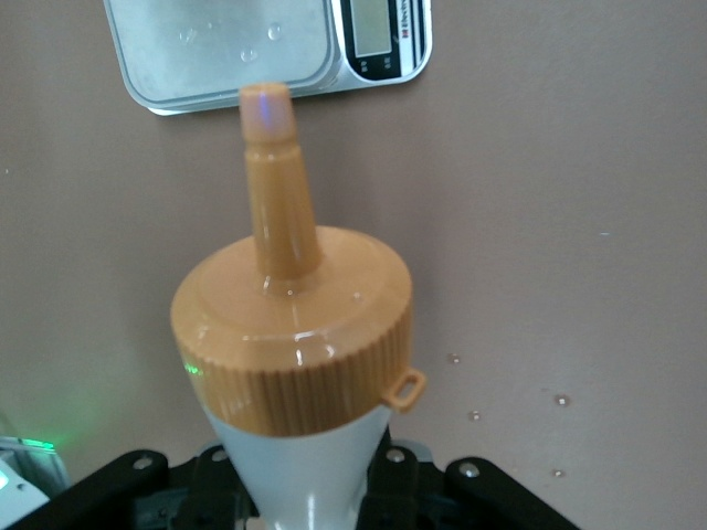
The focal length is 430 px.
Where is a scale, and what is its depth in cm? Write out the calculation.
Position in the image: (222, 50)
Edges: (117, 57), (429, 57)
Size in the image = 429 - 117 = 312 px
Actual size: about 20.0 cm
Depth = focal length * actual size / size in the image = 430 * 20.0 / 312 = 27.6 cm
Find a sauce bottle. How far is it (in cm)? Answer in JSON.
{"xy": [293, 332], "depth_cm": 7.2}
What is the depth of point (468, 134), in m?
0.278
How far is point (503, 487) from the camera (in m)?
0.102
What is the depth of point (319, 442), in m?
0.082
